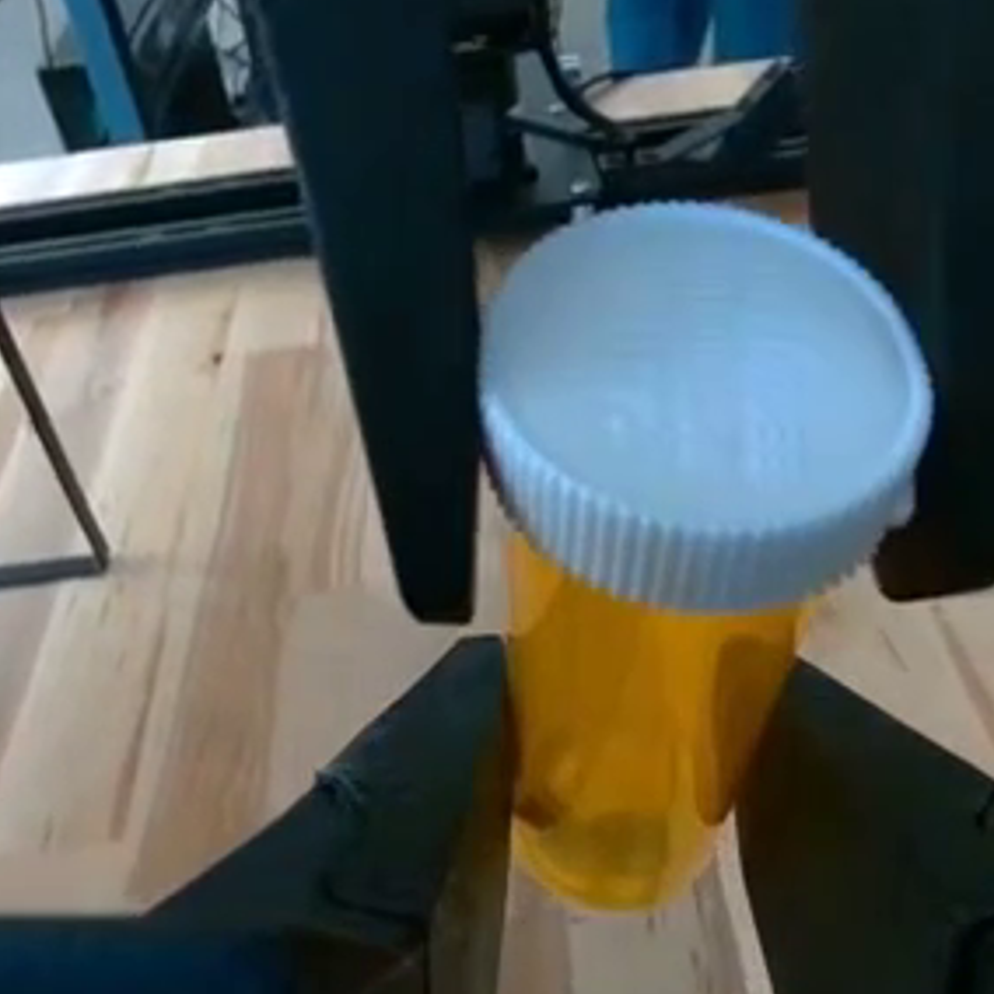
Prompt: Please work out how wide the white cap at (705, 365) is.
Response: Looks like 26 mm.

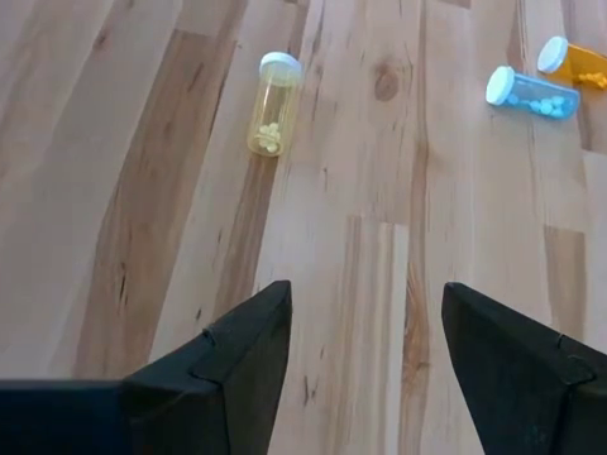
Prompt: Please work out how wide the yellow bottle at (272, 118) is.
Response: Looks like 27 mm.

